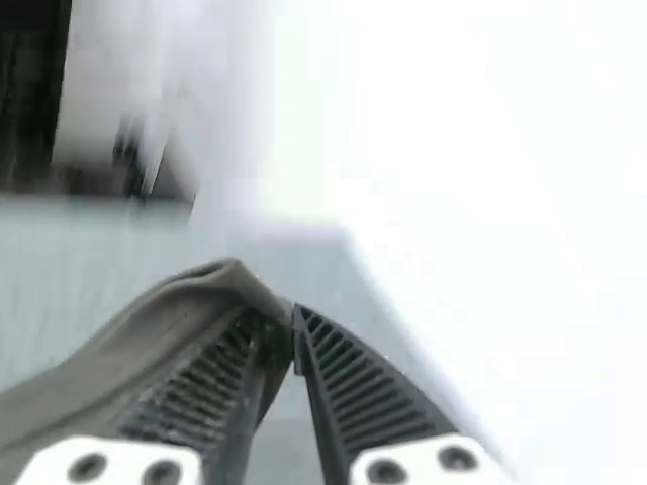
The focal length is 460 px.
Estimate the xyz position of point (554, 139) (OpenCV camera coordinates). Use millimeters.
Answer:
(232, -94, 453)

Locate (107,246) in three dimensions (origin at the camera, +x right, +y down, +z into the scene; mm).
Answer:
(-237, 11, 519)

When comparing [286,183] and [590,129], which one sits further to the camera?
[286,183]

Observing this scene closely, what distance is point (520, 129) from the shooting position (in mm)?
482

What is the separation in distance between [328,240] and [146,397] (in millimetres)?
572

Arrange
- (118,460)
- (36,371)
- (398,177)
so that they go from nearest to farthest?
(118,460) < (36,371) < (398,177)

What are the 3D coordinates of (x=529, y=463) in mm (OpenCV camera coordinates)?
(212, 228, 462)

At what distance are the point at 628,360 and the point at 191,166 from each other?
3.340ft

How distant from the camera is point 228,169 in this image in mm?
1006

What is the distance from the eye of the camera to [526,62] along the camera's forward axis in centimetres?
47.8

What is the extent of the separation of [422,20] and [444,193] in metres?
0.224

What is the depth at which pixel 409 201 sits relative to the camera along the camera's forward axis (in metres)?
0.607

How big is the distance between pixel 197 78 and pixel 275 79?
34.8cm

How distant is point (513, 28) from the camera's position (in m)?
0.491

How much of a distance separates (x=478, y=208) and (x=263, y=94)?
52.9 cm

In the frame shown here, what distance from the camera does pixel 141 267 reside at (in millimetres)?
510

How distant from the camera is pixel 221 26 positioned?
1010mm

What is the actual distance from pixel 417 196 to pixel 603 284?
244 millimetres

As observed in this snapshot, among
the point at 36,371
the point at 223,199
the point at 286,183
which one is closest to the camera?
the point at 36,371

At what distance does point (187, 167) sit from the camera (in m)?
1.188

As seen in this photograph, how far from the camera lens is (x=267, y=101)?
0.883 meters

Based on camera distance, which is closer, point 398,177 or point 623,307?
point 623,307

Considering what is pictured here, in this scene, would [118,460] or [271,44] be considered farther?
[271,44]
